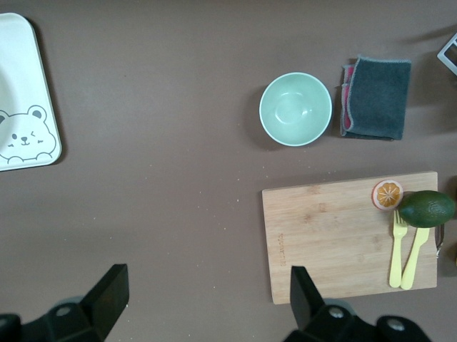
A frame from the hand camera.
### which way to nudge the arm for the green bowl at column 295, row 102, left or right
right

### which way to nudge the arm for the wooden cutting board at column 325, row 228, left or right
right

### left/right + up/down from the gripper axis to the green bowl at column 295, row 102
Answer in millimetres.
right: 129 mm / up: 143 mm

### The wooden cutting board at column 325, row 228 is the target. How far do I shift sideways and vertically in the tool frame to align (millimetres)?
right: 196 mm / down: 89 mm

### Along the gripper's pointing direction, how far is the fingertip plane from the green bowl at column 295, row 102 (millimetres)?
339 mm

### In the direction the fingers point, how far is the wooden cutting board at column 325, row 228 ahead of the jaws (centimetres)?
35.0 cm

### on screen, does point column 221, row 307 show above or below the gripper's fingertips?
below

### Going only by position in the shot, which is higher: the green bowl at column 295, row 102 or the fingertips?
the green bowl at column 295, row 102

